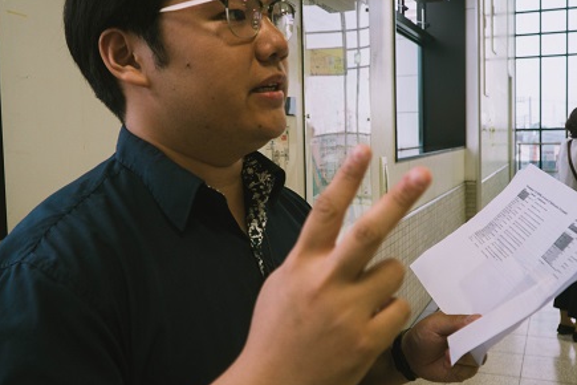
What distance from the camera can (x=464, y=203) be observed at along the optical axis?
587 cm

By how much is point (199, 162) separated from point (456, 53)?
17.9 feet

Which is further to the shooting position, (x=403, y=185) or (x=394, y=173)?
(x=394, y=173)

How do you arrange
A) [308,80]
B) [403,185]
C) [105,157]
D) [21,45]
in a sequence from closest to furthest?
[403,185]
[21,45]
[105,157]
[308,80]

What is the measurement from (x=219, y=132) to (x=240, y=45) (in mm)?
152

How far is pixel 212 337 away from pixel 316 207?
13.4 inches

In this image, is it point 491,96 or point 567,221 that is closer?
point 567,221

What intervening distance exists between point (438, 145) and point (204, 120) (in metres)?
5.47

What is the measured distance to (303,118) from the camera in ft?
7.61

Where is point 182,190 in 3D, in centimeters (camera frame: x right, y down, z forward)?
(-17, 0, 84)

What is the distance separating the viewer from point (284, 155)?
7.15 feet

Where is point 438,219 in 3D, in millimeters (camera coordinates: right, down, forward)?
(1309, 236, 4552)

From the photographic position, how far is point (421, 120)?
6.08 meters

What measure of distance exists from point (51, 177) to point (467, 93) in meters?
5.35

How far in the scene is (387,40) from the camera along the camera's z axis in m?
3.46

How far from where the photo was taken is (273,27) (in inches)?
38.0

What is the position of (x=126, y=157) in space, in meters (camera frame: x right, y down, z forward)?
(-0.27, -0.06, 0.90)

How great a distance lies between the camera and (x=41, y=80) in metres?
1.24

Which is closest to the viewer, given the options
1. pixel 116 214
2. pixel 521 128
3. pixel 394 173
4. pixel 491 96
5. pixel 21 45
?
pixel 116 214

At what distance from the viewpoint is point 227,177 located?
1.02 m

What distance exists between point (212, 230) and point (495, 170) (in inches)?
295

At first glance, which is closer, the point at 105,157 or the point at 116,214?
the point at 116,214

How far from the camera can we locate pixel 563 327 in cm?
384
